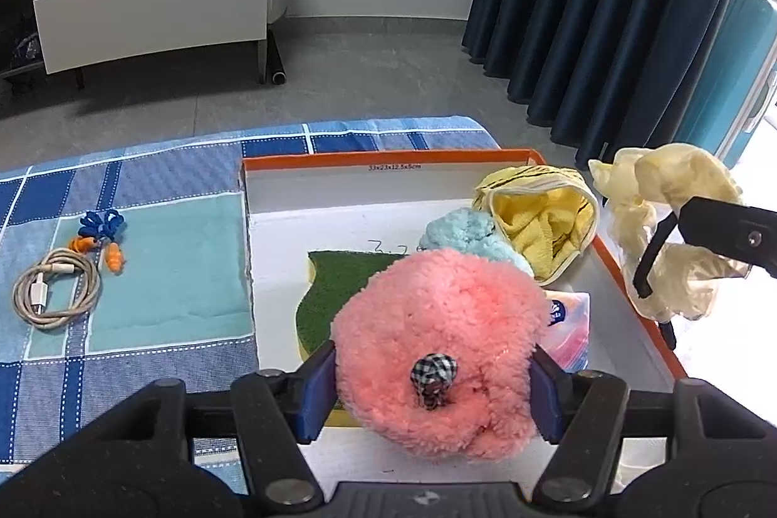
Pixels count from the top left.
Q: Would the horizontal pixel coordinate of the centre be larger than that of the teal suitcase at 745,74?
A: no
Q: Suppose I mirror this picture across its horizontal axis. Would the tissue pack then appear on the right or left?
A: right
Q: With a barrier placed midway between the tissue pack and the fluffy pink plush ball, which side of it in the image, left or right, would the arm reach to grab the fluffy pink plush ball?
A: left
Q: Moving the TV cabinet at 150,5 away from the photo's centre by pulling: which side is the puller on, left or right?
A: left
